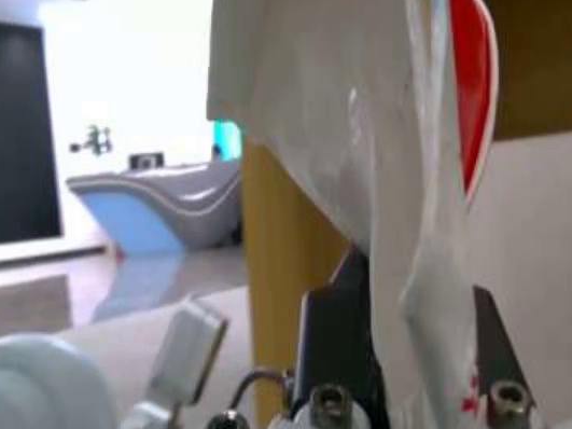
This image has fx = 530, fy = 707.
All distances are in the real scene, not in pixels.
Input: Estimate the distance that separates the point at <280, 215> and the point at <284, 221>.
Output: 0.009 m
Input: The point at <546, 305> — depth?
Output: 1.008 m
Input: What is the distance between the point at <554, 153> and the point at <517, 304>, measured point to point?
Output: 0.246 m
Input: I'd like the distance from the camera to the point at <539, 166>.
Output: 1.004 m
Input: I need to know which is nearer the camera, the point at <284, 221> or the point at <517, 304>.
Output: the point at <284, 221>
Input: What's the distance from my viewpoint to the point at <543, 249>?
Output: 1.005 m
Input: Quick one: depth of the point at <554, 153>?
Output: 0.975 m
